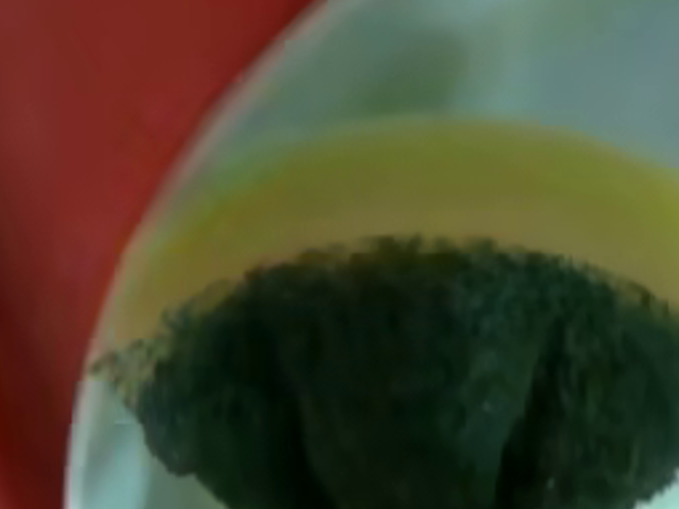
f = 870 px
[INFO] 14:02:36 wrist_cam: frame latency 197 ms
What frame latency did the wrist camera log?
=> 197 ms
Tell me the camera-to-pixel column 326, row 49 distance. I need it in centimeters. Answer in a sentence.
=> Pixel column 326, row 49 lies at roughly 10.1 cm from the camera.
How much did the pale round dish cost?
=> The photo can't tell me what the dish cost.
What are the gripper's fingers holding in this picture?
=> Can't tell; no fingers are visible
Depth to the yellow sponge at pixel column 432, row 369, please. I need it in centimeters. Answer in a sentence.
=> Measured from the camera, the yellow sponge at pixel column 432, row 369 is 7.3 cm away.
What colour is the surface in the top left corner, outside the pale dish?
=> Red
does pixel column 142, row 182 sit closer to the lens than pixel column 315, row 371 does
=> No
